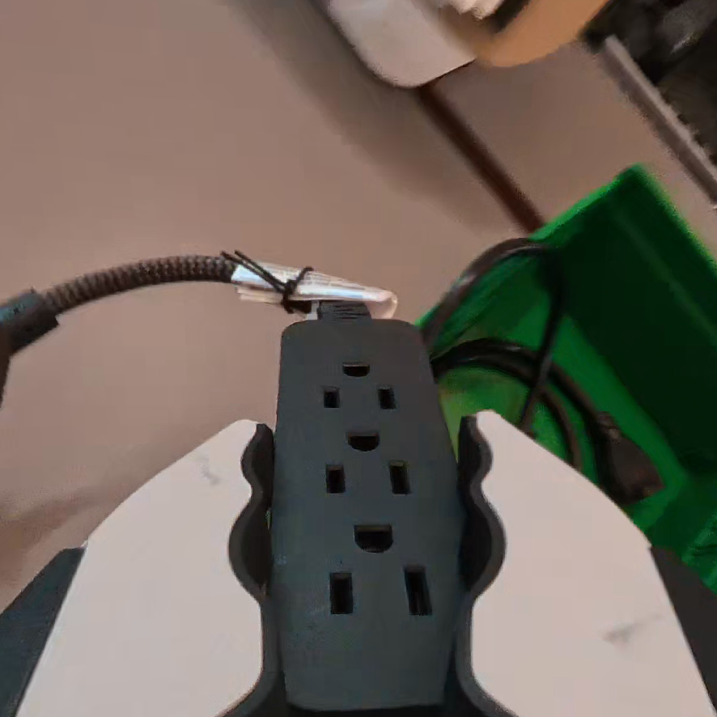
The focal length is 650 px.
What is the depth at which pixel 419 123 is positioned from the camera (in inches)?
19.33

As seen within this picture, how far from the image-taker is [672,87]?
5.815 ft

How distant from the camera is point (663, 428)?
1.498 ft

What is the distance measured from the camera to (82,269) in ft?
1.212

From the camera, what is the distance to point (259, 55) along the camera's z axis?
18.23 inches

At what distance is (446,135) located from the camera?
49.5 cm

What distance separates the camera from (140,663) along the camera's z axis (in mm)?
71

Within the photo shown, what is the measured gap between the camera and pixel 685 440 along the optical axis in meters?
0.449
